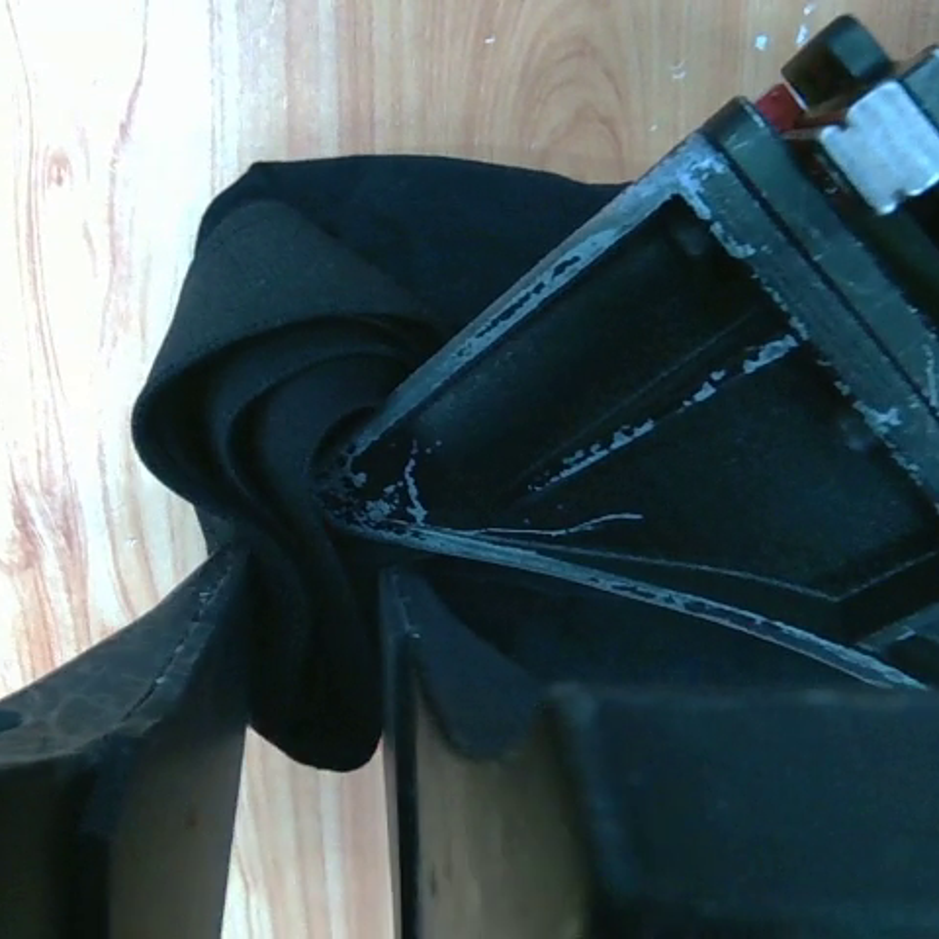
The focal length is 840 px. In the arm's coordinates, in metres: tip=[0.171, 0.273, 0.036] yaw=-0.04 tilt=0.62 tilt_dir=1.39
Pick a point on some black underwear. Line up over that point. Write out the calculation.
Black underwear: pixel (280, 421)
Going straight down, the gripper lands at: (314, 566)
Error right in the picture ≈ -0.005 m
Error up in the picture ≈ 0.029 m
Picture right, in the arm's axes = (cos(yaw), sin(yaw)) = (cos(-0.04), sin(-0.04)) = (0.999, -0.040)
Picture up, in the arm's axes = (-sin(yaw), cos(yaw)) = (0.040, 0.999)
Move = error right × picture right + error up × picture up = -0.005 × (0.999, -0.040) + 0.029 × (0.040, 0.999) = (-0.004, 0.029) m
Goal = tip + move = (0.171, 0.273) + (-0.004, 0.029) = (0.167, 0.302) m
Length of the move = √((-0.004)² + 0.029²) = 0.029 m
Lined up to begin with (within 0.02 m)? 0.029 ≥ 0.02, so no
